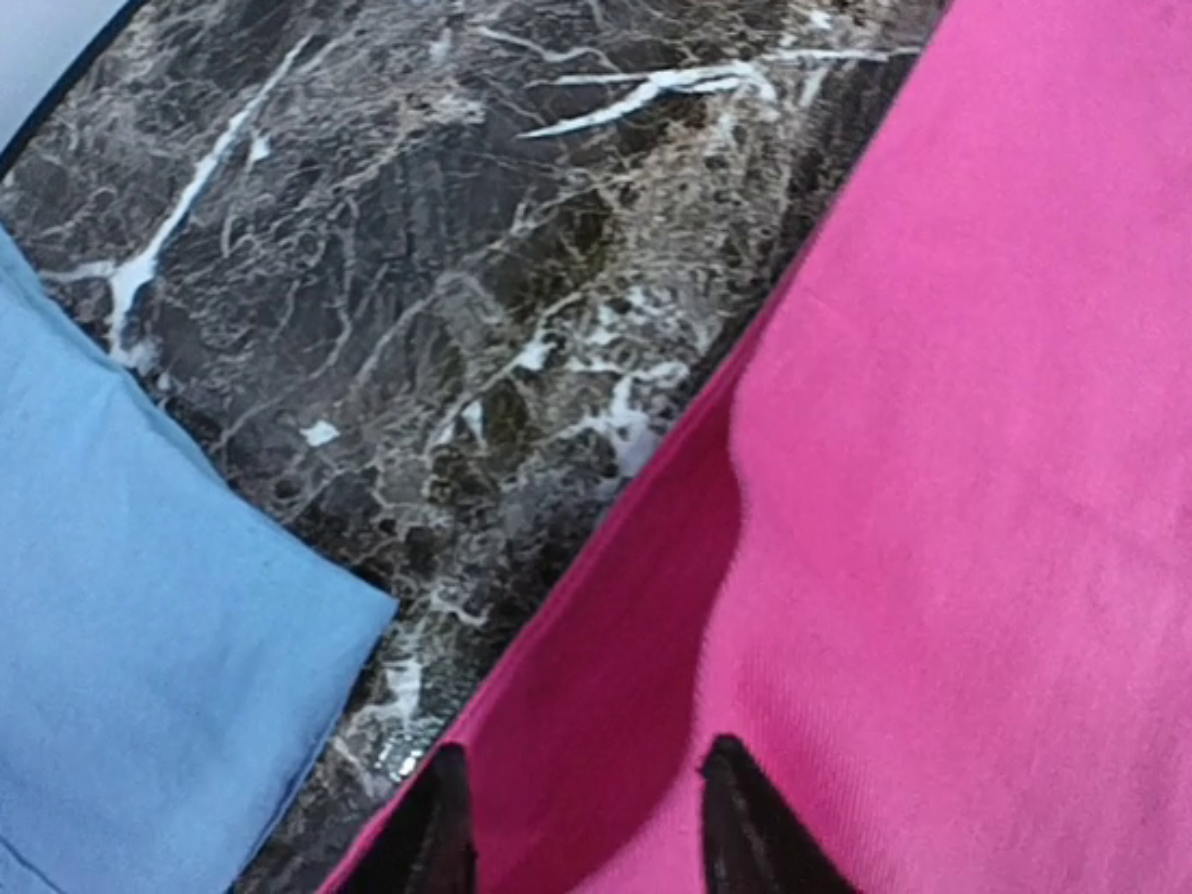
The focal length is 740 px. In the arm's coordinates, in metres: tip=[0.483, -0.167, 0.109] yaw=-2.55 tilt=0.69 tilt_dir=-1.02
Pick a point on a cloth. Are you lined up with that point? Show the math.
Cloth: pixel (1024, 418)
Where the gripper would land if it went straight down: (579, 691)
Gap right in the picture ≈ 0.131 m
Gap up in the picture ≈ 0.064 m
Picture right, in the arm's axes = (cos(yaw), sin(yaw)) = (cos(-2.55), sin(-2.55)) = (-0.830, -0.558)
Picture up, in the arm's axes = (-sin(yaw), cos(yaw)) = (0.558, -0.830)
Move = gap right × picture right + gap up × picture up = 0.131 × (-0.830, -0.558) + 0.064 × (0.558, -0.830) = (-0.073, -0.126) m
Goal = tip + move = (0.483, -0.167) + (-0.073, -0.126) = (0.410, -0.293) m
Distance to move = √((-0.073)² + (-0.126)²) = 0.146 m
Lined up (within 0.02 m)? 0.146 ≥ 0.02, so no
